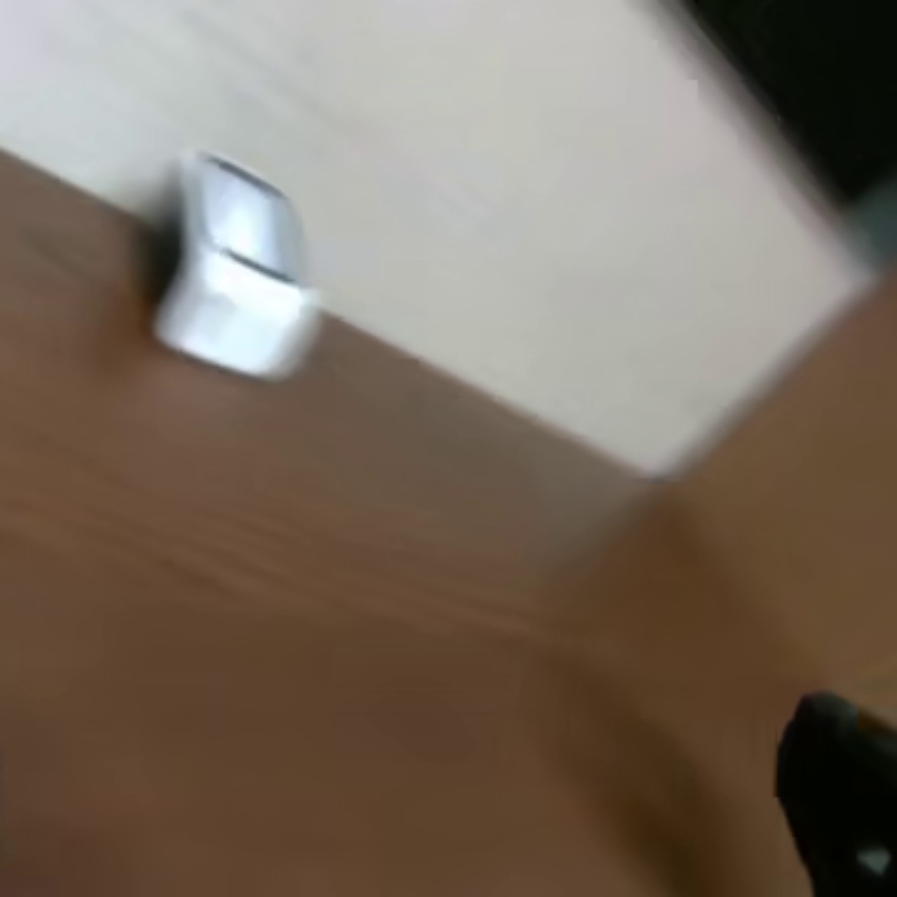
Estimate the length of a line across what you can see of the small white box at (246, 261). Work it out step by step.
Physical span ≈ 13.0 cm
Edge pixels: (230, 367), (260, 177)
Span in pixels = √((260 − 230)² + (367 − 177)²) = 192 px
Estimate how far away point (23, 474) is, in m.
0.338
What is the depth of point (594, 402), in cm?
95.2
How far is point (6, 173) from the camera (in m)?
0.507
